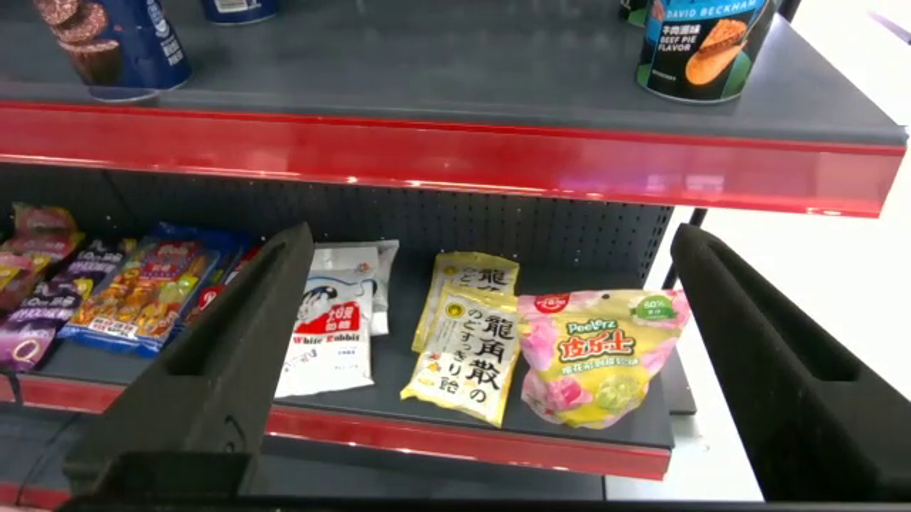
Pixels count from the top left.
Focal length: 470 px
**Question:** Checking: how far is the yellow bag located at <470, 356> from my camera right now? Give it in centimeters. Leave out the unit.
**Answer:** 62.2

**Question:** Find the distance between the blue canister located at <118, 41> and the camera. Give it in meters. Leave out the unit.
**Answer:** 0.269

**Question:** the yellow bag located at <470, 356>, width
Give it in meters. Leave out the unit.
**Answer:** 0.122

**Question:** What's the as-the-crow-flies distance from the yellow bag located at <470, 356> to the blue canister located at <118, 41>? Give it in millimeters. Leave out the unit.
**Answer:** 487

